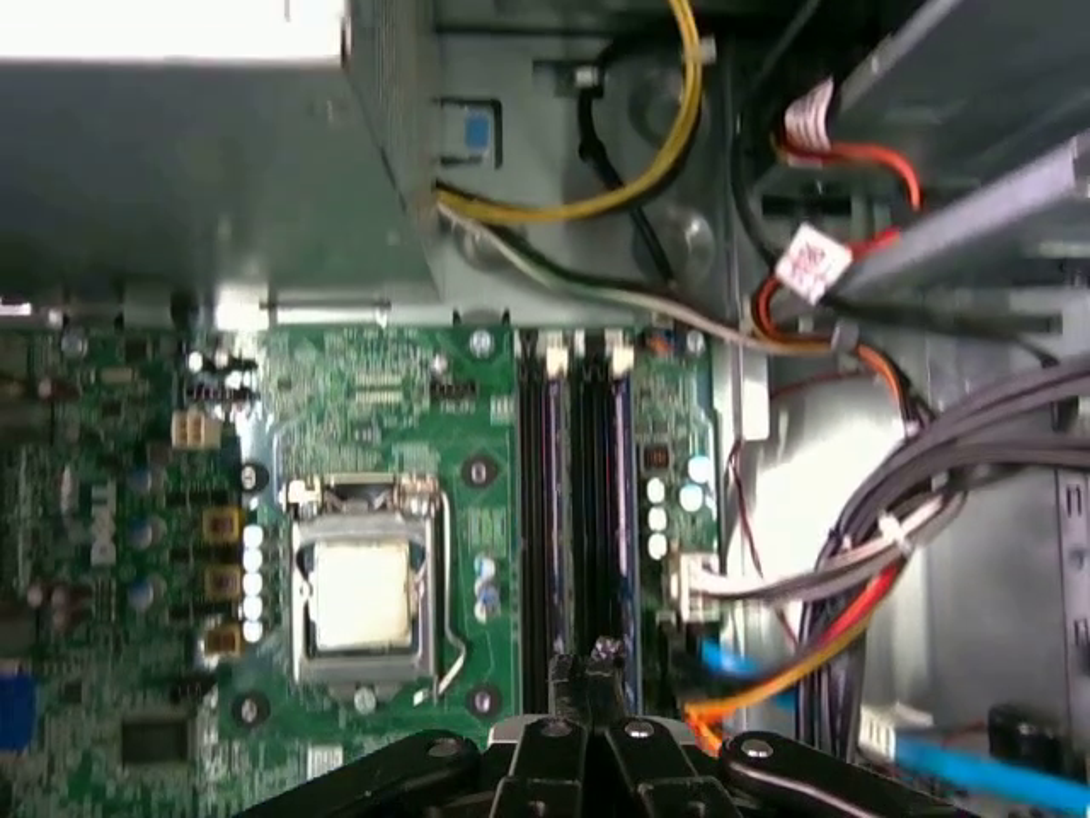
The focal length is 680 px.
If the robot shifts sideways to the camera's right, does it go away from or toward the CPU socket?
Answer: away from
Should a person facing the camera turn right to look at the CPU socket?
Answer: yes
